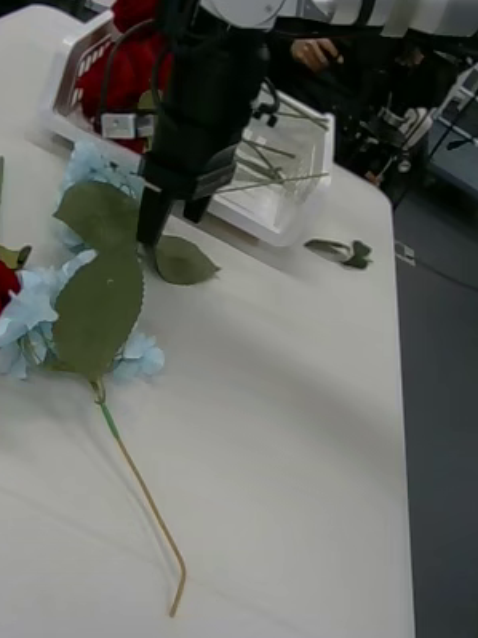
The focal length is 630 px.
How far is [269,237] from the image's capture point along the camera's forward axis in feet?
2.642

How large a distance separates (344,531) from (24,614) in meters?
0.287

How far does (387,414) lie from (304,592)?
264 millimetres

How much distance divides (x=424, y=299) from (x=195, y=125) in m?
2.225

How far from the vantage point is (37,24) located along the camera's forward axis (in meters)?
1.004

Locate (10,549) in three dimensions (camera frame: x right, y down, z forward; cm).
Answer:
(-15.3, 15.4, 41.1)

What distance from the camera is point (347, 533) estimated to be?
56.4cm

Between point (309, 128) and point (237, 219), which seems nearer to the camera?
point (237, 219)

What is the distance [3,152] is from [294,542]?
53.3 centimetres

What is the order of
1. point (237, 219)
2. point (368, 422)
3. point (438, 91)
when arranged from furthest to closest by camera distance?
point (438, 91), point (237, 219), point (368, 422)

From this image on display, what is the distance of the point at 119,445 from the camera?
0.510 meters

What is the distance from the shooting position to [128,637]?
1.345 feet

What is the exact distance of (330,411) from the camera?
2.193 ft

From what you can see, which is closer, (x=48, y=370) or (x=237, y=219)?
(x=48, y=370)

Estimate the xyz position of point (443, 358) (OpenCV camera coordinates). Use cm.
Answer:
(75.7, 14.7, 238.1)

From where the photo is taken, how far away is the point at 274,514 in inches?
21.19

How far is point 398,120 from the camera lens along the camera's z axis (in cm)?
124.8

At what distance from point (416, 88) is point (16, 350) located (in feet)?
3.150

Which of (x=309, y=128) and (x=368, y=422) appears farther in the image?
(x=309, y=128)

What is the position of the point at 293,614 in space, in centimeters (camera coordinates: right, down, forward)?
(4.1, 22.4, 48.0)

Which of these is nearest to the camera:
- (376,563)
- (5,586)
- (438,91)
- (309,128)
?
(5,586)

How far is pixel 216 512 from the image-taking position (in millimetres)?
511

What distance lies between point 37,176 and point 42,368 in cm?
28.8
